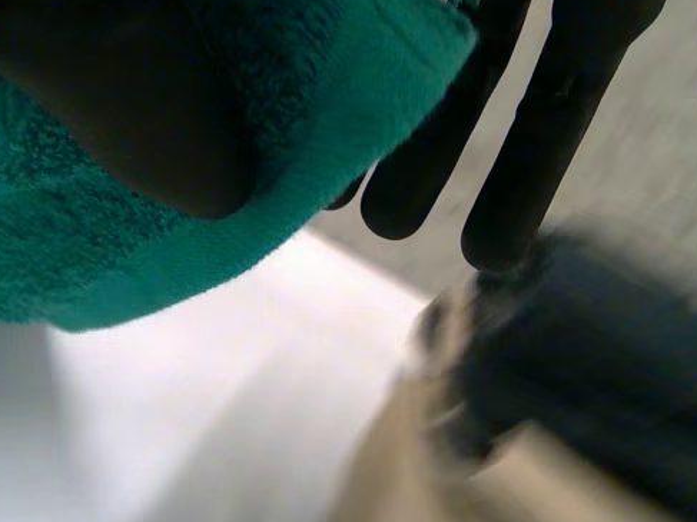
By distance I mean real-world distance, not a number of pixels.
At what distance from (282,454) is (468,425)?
0.133 metres

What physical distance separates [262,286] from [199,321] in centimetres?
9.9

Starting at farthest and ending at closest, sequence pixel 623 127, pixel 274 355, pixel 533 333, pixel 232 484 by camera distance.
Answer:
pixel 623 127 > pixel 274 355 > pixel 232 484 > pixel 533 333

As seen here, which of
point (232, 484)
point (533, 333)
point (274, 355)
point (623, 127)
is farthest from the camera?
point (623, 127)

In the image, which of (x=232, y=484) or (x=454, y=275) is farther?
(x=454, y=275)

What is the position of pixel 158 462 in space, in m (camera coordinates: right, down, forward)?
(-0.094, 0.100, 0.274)

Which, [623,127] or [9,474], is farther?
[623,127]

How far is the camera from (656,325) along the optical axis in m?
0.209

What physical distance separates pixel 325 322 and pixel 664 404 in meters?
0.315

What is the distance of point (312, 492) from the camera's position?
309 millimetres

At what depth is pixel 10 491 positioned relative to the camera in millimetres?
225

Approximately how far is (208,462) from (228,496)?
22 millimetres

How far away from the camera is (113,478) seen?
25.4 cm

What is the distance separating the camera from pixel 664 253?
595mm

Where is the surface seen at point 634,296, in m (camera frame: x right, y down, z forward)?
(0.108, 0.014, 0.218)

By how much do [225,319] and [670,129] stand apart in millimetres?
464

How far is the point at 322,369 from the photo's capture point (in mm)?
418

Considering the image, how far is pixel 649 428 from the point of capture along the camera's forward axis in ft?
0.661

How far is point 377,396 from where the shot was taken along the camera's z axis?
0.425 meters

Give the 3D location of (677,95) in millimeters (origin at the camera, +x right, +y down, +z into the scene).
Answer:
(316, -160, 551)

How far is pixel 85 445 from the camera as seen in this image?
0.261 metres

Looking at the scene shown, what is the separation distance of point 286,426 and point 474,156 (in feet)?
1.242
